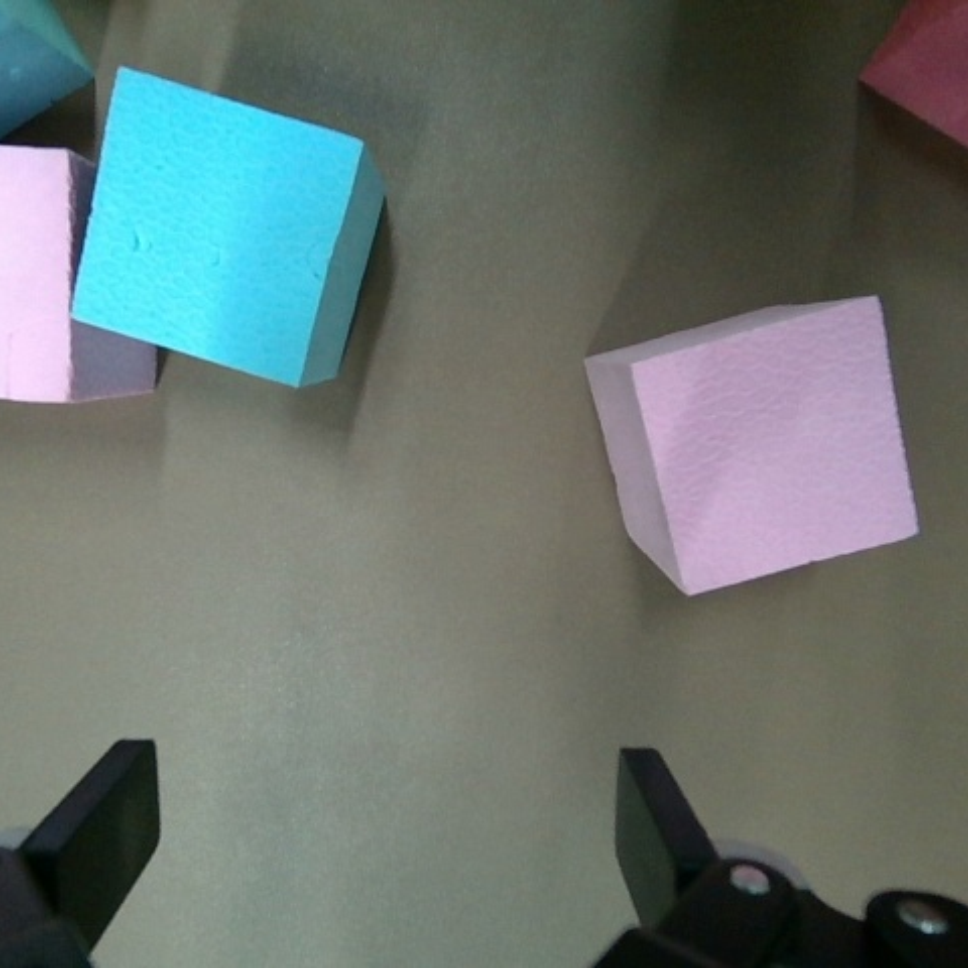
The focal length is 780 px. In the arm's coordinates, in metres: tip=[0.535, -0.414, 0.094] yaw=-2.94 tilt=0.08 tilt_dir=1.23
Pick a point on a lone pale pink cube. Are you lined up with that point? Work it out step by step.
Lone pale pink cube: at (765, 444)
Where the gripper would land: (420, 629)
Offset right in the image: about 0.088 m
Offset up in the image: about 0.068 m
Image right, in the arm's axes = (cos(yaw), sin(yaw)) = (cos(-2.94), sin(-2.94)) = (-0.980, -0.200)
Image up, in the arm's axes = (-sin(yaw), cos(yaw)) = (0.200, -0.980)
Move = offset right * image right + offset up * image up = 0.088 * (-0.980, -0.200) + 0.068 * (0.200, -0.980) = (-0.073, -0.084) m
Goal = tip + move = (0.535, -0.414) + (-0.073, -0.084) = (0.462, -0.498) m
Distance to move = sqrt((-0.073)^2 + (-0.084)^2) = 0.111 m
Lined up (within 0.02 m)? 0.111 >= 0.02, so no
